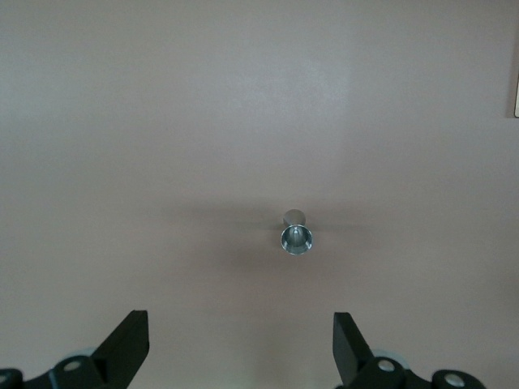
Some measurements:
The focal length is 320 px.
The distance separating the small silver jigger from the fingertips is 0.352 m.
